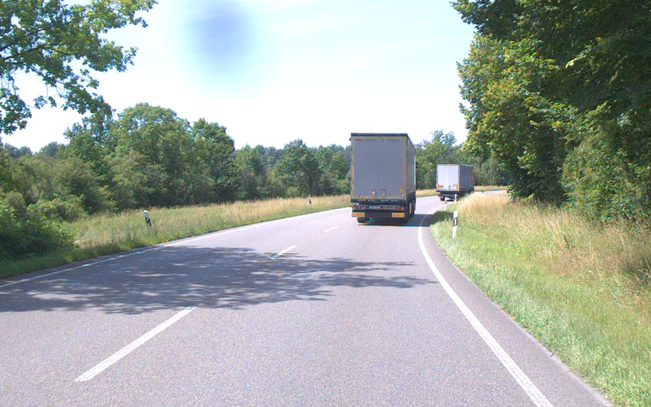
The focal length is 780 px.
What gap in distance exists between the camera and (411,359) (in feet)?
23.7

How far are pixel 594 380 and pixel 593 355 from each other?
1.45 ft

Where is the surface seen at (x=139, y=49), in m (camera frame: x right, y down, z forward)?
(-4.61, -3.65, 19.73)

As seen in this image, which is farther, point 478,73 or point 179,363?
point 478,73

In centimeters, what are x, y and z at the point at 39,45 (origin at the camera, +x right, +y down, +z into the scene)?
(-714, -375, 1992)

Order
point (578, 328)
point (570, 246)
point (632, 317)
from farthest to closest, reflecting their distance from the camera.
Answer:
point (570, 246) → point (632, 317) → point (578, 328)

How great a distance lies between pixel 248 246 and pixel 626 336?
15.3m

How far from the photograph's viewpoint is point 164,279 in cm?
1373

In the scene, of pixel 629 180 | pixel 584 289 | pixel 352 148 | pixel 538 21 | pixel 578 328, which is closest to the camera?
pixel 578 328

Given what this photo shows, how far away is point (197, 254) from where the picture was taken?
19.0m

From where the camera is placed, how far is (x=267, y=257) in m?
18.5

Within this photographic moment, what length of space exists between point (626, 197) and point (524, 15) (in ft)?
29.8

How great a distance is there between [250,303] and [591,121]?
555 cm

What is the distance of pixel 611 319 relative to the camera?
9.50 metres

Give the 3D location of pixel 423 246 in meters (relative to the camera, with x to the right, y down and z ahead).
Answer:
(2.85, 1.18, 22.67)

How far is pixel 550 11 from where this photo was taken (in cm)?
1124

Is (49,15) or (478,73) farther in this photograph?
(478,73)

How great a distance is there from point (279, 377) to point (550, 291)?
20.5ft

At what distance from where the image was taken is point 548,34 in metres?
11.9

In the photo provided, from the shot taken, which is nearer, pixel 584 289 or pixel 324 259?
pixel 584 289

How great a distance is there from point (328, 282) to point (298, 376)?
6847mm

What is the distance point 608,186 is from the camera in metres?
21.4

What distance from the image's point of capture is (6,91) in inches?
765
